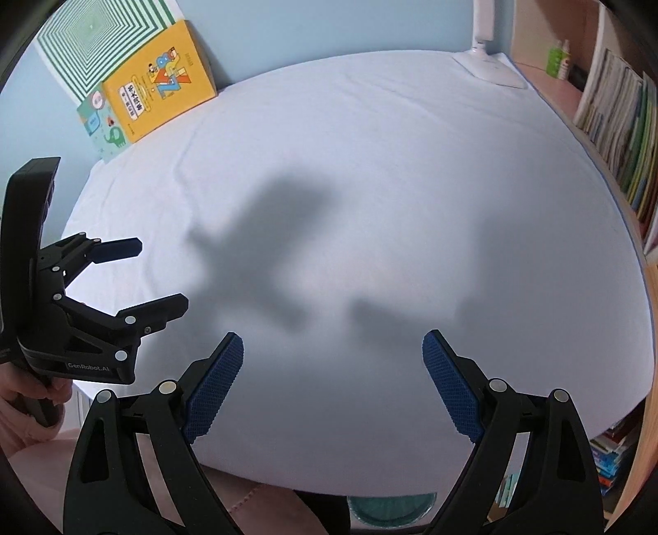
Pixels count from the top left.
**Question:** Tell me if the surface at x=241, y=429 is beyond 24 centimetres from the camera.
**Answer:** no

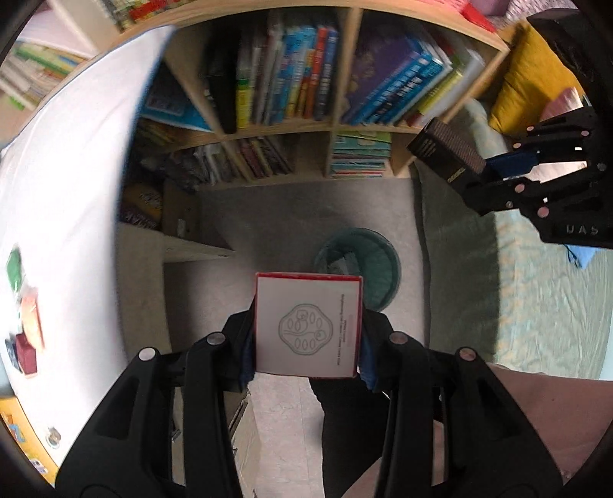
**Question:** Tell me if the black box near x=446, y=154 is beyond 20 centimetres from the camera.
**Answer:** no

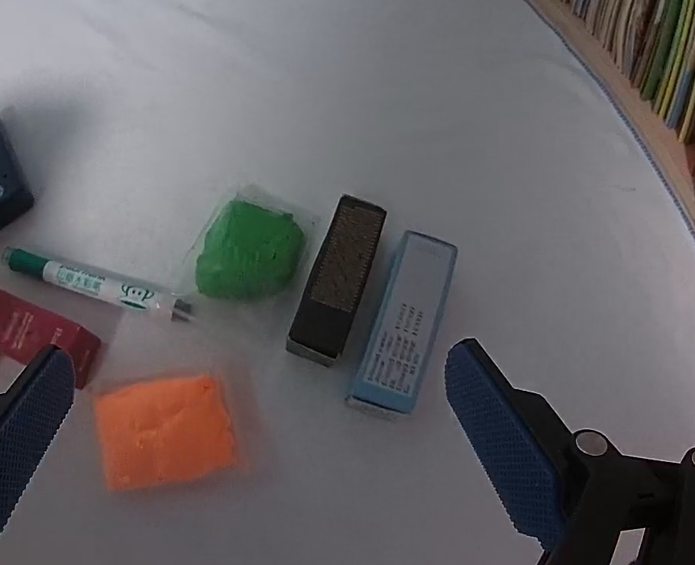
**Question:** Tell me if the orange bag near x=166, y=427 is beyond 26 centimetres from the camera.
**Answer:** no

